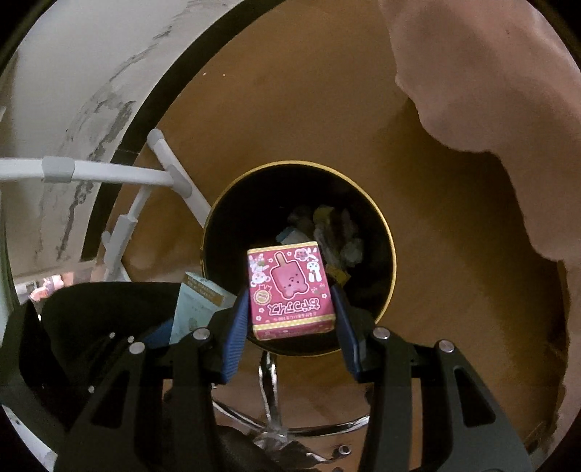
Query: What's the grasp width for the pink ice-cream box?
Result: About 1.7 inches.
